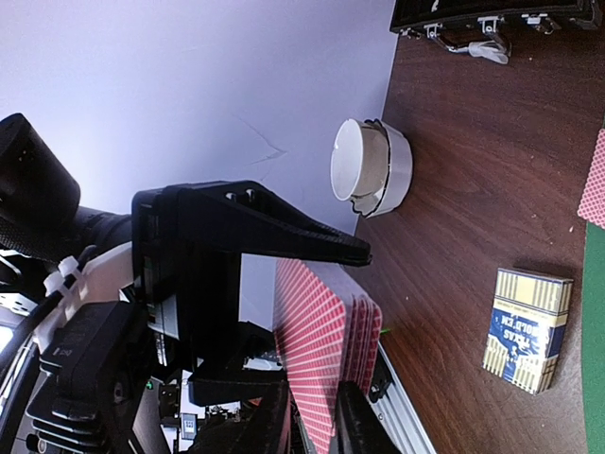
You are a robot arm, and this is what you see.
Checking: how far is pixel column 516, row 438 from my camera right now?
19.6 centimetres

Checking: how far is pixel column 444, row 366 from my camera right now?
31.2 centimetres

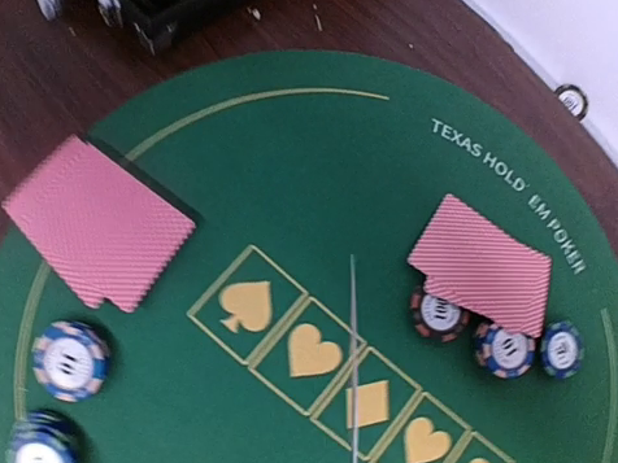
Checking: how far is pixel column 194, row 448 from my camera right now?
21.7 centimetres

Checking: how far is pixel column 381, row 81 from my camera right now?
30.8 centimetres

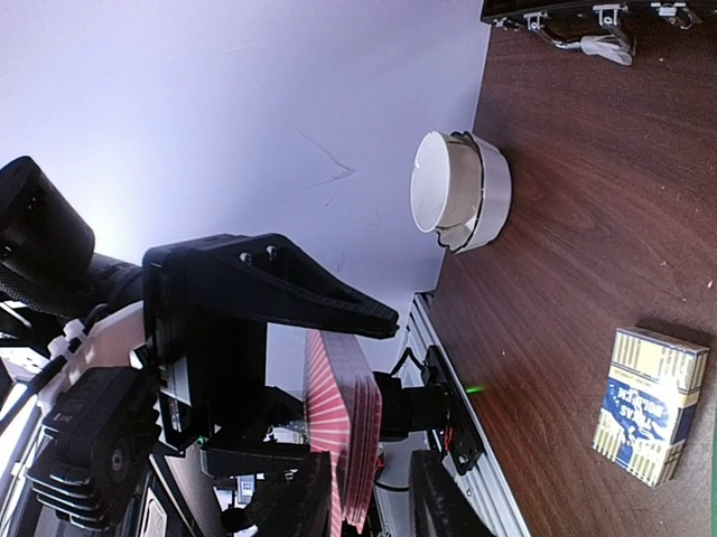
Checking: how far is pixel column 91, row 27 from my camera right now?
35.7 centimetres

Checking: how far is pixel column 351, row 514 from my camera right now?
10.9 centimetres

